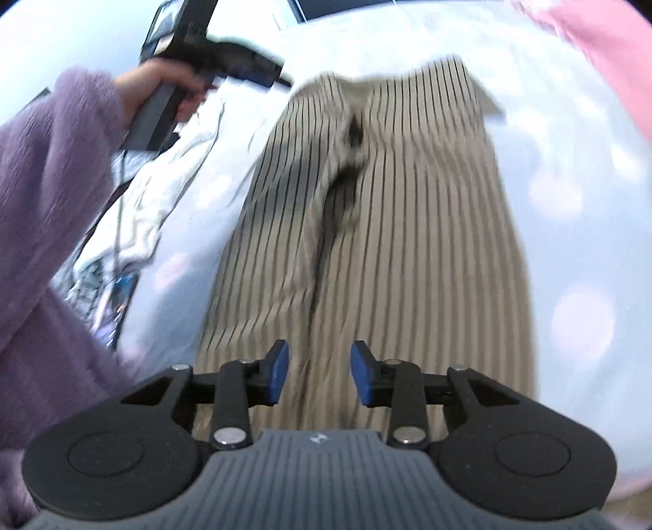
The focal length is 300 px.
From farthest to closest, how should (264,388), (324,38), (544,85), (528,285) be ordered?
(324,38) > (544,85) > (528,285) > (264,388)

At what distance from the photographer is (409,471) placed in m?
0.045

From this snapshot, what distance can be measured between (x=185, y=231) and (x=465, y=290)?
39.6cm

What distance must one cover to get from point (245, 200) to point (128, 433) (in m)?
0.384

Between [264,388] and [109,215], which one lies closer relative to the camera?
[264,388]

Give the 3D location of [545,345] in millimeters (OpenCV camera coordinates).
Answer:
(190, 62, 205)

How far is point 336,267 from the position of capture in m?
0.309

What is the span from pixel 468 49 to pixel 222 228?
0.687 metres

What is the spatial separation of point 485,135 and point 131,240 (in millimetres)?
540

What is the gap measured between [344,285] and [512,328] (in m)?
0.162

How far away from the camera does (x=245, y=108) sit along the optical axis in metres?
0.650

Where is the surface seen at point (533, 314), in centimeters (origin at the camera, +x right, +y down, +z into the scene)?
(18.6, 3.7, 22.2)

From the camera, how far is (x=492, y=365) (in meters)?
0.211

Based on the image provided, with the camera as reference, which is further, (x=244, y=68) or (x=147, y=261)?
(x=147, y=261)

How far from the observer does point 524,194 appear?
0.285 meters

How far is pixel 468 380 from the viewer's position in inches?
3.15

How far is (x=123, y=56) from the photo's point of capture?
53.77 inches

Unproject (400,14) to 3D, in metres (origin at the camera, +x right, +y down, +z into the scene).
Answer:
(0.312, -1.023, 0.862)

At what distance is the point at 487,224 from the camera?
10.79 inches

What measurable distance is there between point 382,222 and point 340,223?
0.046 meters

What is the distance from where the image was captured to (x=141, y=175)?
1.636ft

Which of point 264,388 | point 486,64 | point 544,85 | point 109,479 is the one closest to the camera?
point 109,479

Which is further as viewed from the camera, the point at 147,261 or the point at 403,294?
the point at 147,261
